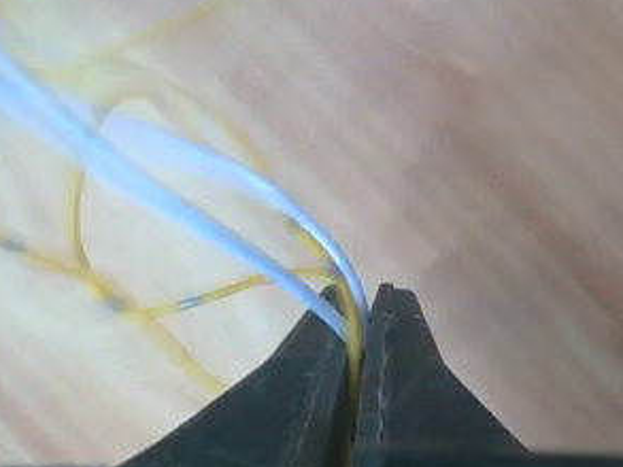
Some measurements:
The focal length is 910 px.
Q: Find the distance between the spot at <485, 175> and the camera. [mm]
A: About 157 millimeters.
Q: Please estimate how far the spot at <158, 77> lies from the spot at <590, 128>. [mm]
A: About 83 millimeters.
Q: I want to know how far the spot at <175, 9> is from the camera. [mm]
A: About 173 millimeters.
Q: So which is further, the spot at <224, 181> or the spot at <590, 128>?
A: The spot at <224, 181>.
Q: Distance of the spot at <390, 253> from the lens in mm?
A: About 170 millimeters.
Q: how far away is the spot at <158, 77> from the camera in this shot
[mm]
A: About 179 millimeters.
